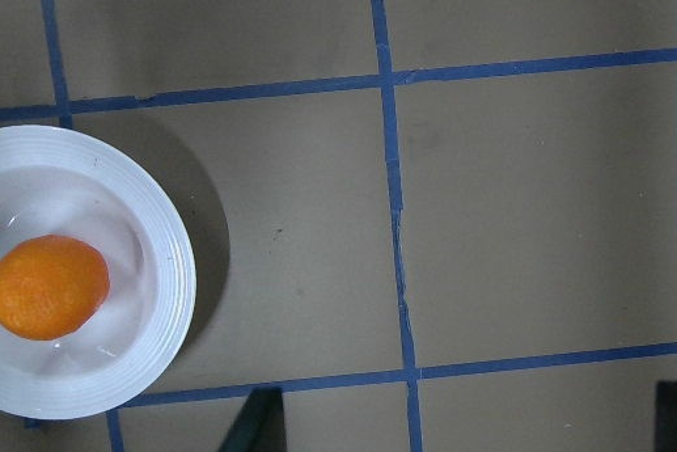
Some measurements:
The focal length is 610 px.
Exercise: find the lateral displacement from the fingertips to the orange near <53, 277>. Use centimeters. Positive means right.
-26.0
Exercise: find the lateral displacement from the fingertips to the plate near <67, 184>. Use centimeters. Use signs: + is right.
-27.3
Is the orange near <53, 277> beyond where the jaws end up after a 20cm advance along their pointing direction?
yes
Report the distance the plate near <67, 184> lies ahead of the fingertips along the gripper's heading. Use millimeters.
292
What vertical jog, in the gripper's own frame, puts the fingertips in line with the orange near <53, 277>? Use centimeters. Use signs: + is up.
-3.6
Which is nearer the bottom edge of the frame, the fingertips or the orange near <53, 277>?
the fingertips
